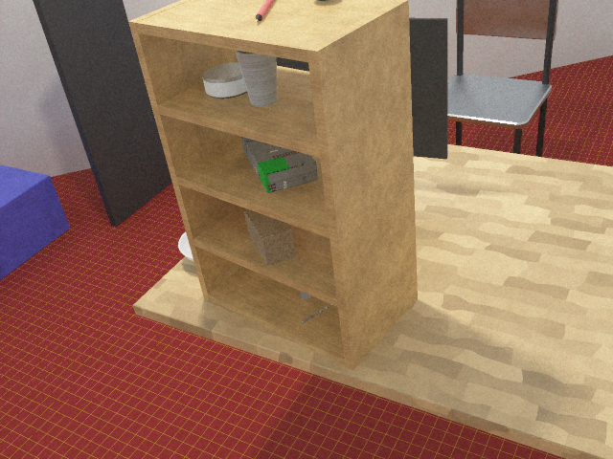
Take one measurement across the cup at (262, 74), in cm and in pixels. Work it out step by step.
Real size ≈ 5.3 cm
Endpoints: (244, 80), (276, 70)
Size in the image = sqrt((276 - 244)^2 + (80 - 70)^2) = 34 px
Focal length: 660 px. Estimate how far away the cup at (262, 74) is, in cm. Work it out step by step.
Depth = focal length * real size / size in the image = 660 * 5.3 / 34 = 102.9 cm
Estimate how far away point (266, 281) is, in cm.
140.8
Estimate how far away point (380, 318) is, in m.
1.224
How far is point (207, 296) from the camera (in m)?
1.403
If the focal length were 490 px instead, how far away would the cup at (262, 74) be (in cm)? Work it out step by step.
Depth = focal length * real size / size in the image = 490 * 5.3 / 34 = 76.4 cm
